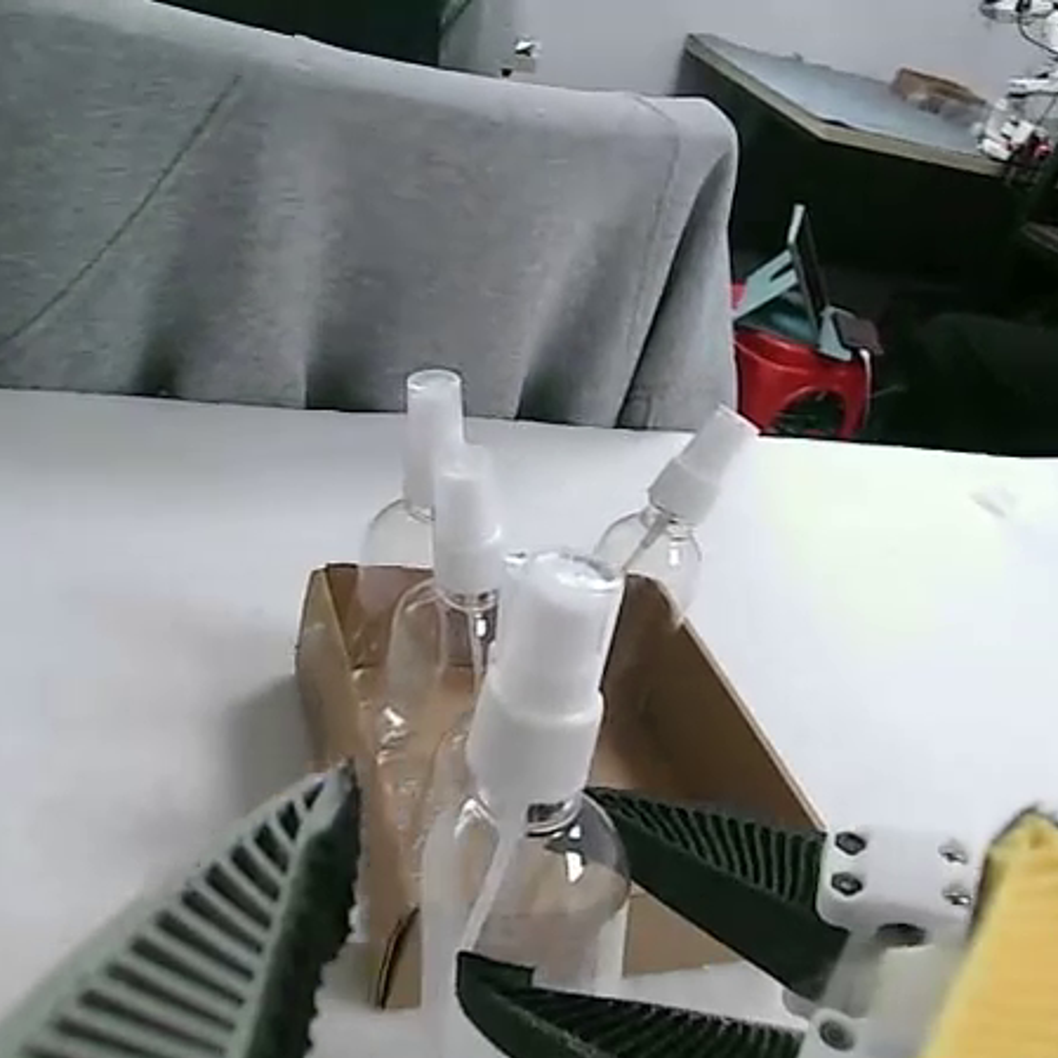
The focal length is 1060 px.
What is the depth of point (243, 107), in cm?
46.3
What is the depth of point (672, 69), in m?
1.992
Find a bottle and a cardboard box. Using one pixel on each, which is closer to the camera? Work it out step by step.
Bottle: pixel (526, 870), depth: about 19.1 cm
Cardboard box: pixel (677, 741), depth: about 41.5 cm
Compare the depths: 19.1 < 41.5
Answer: bottle
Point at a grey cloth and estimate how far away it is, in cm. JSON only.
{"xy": [24, 194], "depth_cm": 46.8}
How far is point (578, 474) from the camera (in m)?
0.584
